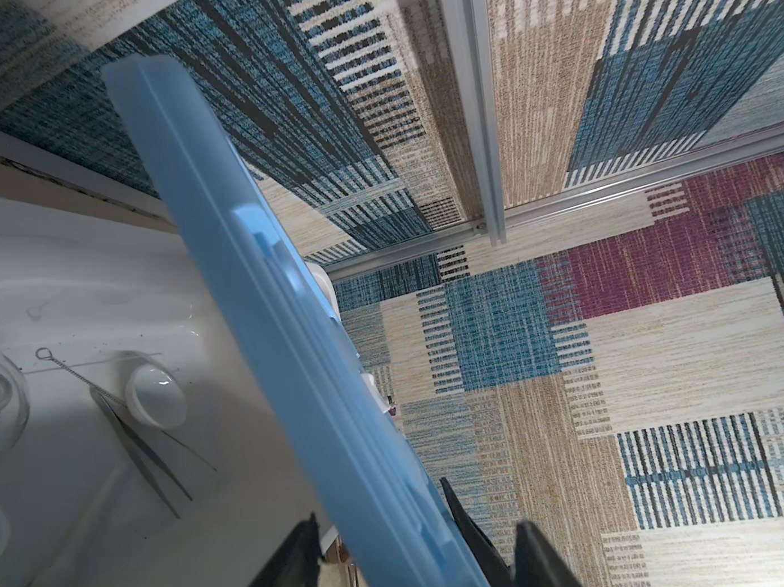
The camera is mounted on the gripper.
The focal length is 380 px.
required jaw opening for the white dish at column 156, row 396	6.1 centimeters
